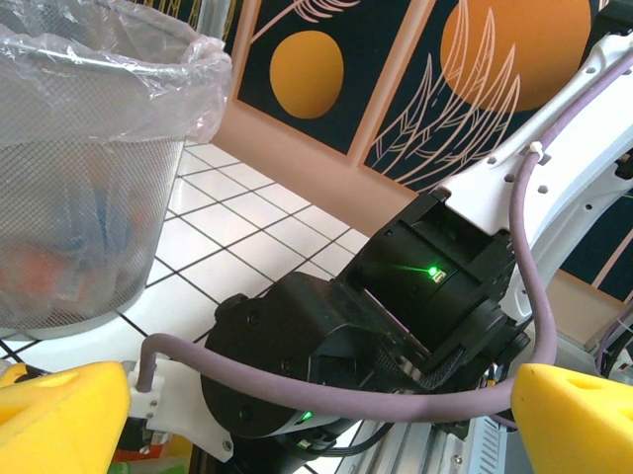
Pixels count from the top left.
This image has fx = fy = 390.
gap fingertips the bin at (111, 81) (cm) = 24.8
